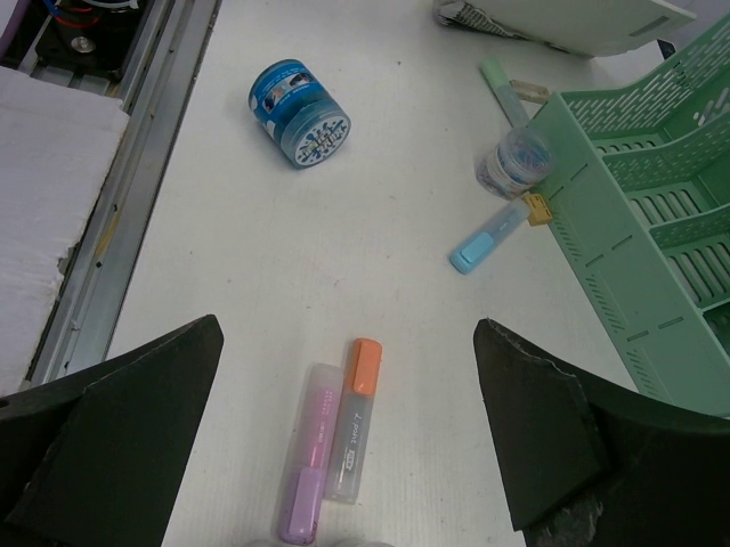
remaining fingertip advance to the orange highlighter at pixel <361, 381>?
A: 0.128 m
B: 0.069 m
C: 0.238 m
D: 0.037 m
Answer:
B
Side offset from my fingertips to the purple highlighter at pixel <298, 519>?
A: left 0.036 m
B: right 0.036 m
Answer:
A
